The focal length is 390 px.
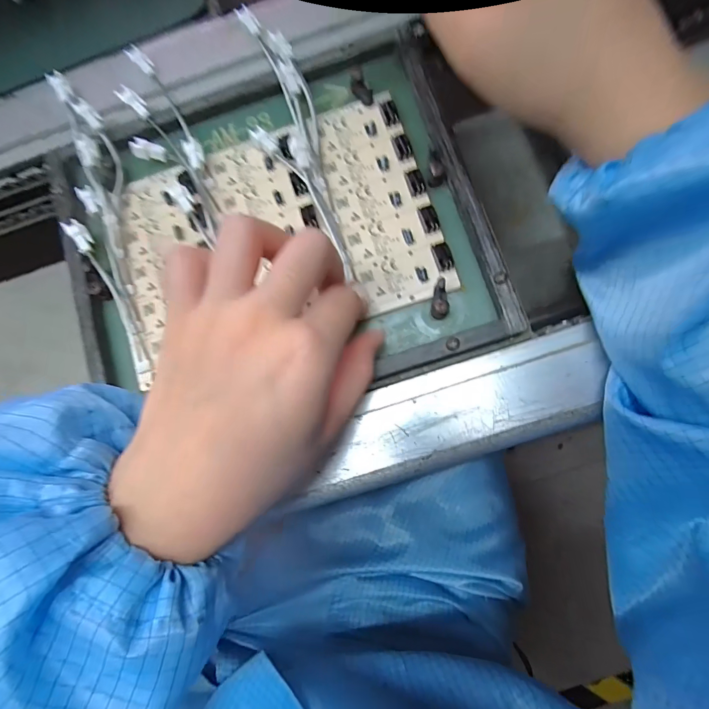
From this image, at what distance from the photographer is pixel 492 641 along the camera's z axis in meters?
0.37

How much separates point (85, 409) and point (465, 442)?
0.17 m

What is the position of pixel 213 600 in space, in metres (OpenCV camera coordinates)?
(-0.051, 0.090, 0.142)

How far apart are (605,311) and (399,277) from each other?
0.348 feet

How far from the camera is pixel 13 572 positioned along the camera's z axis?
10.7 centimetres

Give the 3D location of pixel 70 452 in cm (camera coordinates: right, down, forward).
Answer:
(-10.2, 3.5, 13.9)

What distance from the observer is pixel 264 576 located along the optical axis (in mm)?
387

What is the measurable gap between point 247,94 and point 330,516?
372mm

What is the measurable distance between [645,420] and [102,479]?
222 mm

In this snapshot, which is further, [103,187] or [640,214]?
[103,187]

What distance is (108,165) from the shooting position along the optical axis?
238 millimetres

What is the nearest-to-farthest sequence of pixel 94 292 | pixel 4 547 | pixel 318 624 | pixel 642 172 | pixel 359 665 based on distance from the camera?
1. pixel 4 547
2. pixel 642 172
3. pixel 94 292
4. pixel 359 665
5. pixel 318 624

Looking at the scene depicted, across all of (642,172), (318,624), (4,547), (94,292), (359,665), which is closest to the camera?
(4,547)

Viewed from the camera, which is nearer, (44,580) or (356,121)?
(44,580)

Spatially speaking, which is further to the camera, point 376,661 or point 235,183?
point 376,661

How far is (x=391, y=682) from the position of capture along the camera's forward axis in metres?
0.25

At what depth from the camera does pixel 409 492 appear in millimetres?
396

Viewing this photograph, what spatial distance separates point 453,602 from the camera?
368 millimetres

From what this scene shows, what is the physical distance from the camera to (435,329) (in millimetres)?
218

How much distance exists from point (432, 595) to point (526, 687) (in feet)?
0.48

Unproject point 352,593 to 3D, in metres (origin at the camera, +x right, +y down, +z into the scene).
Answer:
(-0.002, 0.223, 0.362)

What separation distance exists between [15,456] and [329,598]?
31.8cm

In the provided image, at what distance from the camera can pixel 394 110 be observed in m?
0.23
